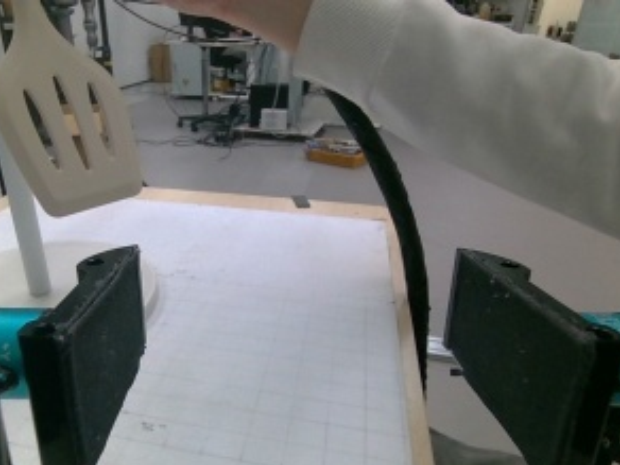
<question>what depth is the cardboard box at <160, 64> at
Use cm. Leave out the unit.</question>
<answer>494.9</answer>
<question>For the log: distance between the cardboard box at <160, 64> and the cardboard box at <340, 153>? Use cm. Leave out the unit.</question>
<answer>279.6</answer>
